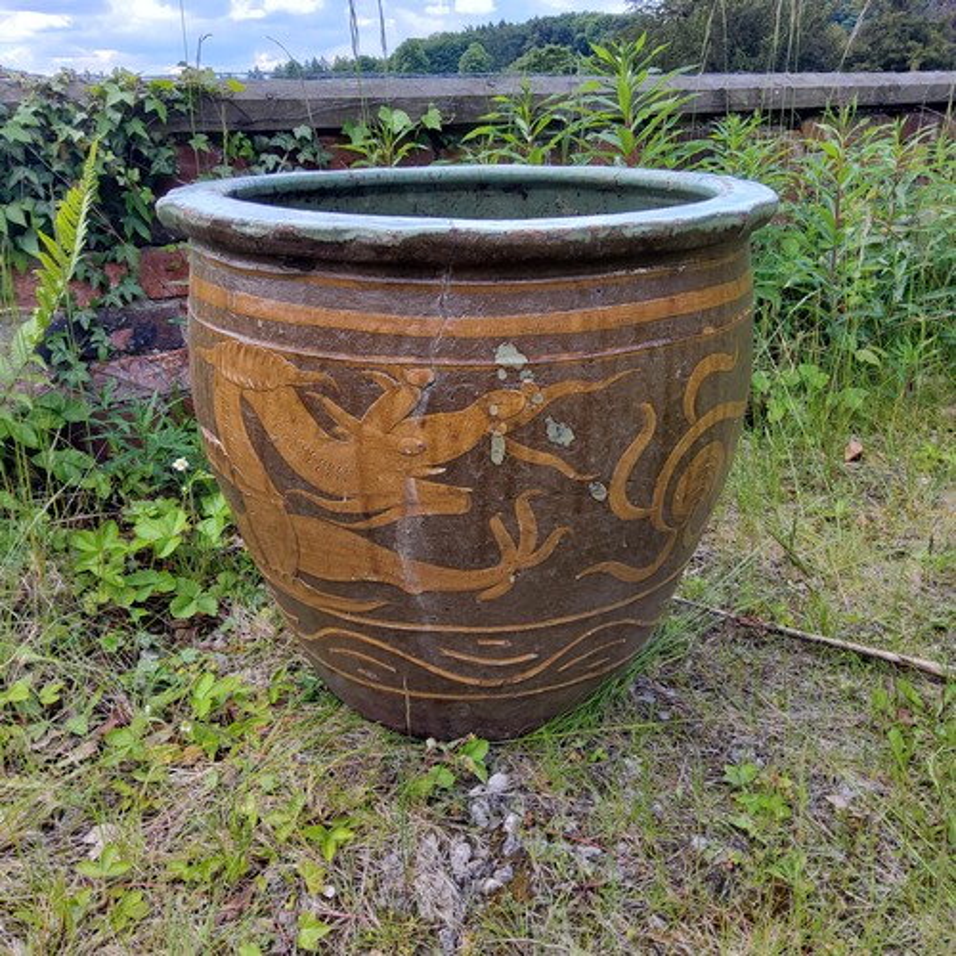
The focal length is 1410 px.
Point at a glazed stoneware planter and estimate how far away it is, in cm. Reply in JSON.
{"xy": [471, 413], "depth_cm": 155.8}
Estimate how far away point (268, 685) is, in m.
2.096
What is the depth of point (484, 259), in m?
1.507
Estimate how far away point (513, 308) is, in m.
1.536
